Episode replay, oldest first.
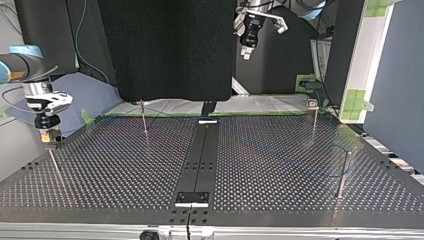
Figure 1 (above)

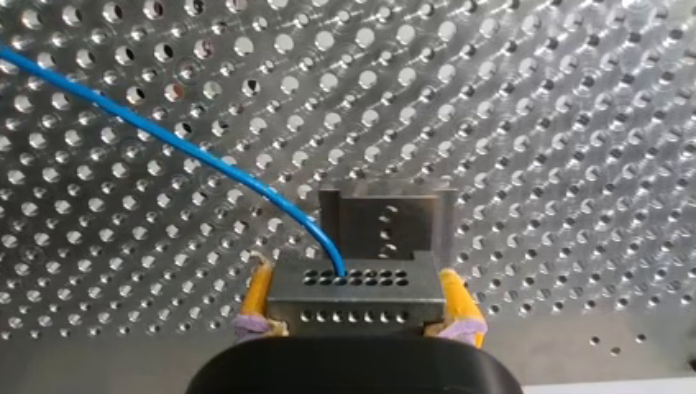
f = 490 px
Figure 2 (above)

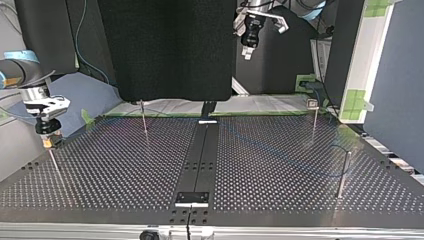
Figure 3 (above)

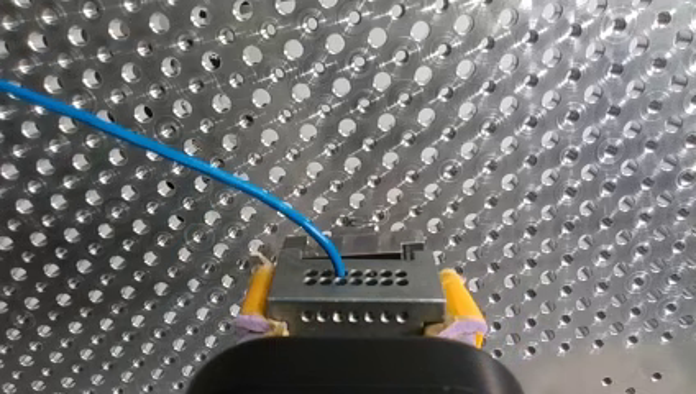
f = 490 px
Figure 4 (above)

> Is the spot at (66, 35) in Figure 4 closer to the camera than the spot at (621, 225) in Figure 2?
Yes.
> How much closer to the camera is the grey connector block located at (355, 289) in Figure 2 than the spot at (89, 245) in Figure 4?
16.2 centimetres.
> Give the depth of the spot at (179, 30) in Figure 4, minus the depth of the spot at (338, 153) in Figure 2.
-3.7 centimetres.
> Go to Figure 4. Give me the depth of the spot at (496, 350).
30.6 centimetres.
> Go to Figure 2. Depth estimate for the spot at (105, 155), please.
27.3 centimetres.
